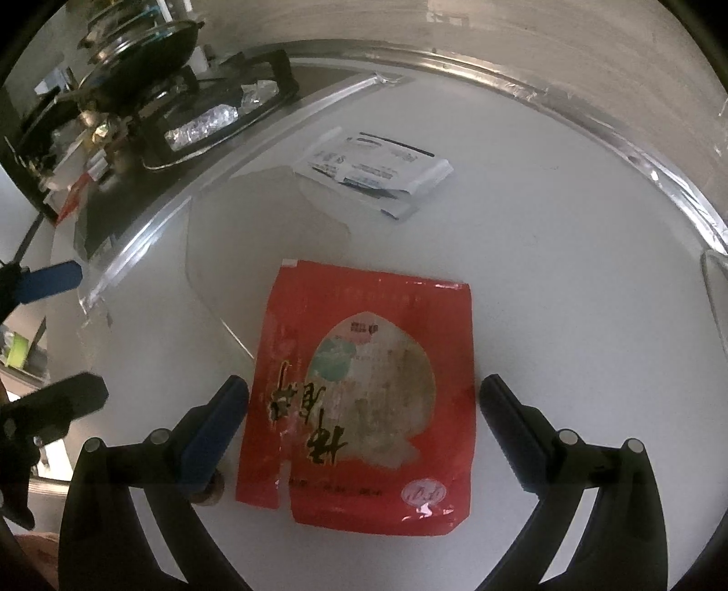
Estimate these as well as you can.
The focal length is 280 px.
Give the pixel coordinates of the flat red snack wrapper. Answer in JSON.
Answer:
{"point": [364, 391]}
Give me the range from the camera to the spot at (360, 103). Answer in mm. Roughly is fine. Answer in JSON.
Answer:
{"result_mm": 236}
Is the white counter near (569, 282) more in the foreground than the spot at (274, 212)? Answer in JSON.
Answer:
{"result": true}
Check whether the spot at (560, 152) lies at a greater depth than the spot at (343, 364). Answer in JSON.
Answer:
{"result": true}
